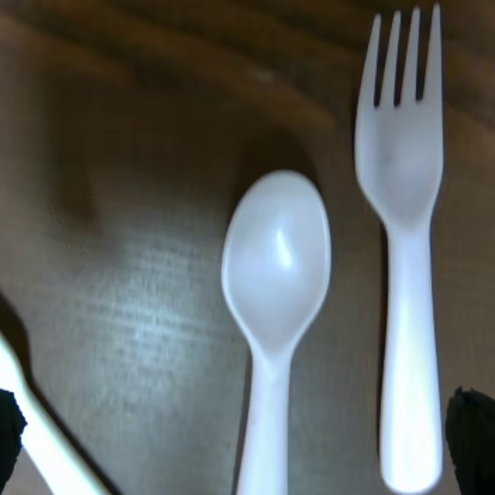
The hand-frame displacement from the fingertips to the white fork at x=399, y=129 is 0.050 m to the right, 0.047 m up and 0.064 m forward.
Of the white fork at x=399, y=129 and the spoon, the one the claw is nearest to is the spoon.
